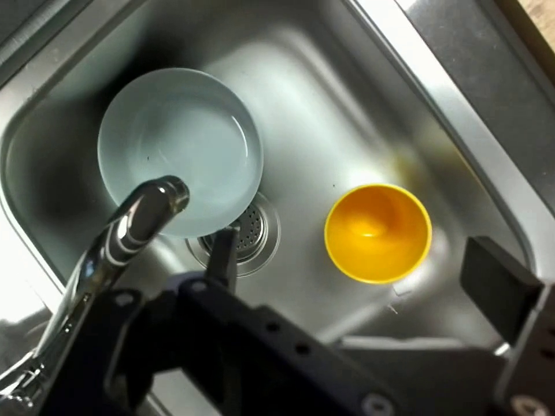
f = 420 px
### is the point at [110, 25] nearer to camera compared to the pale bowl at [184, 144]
Yep

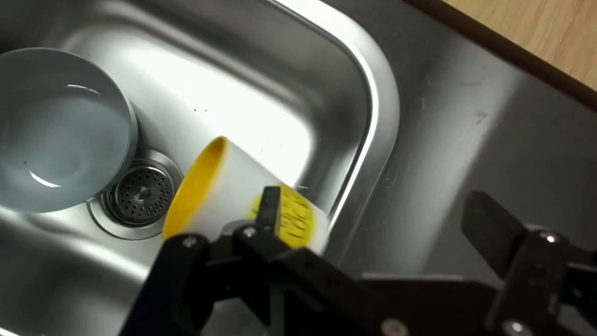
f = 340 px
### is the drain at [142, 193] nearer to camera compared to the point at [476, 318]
Nope

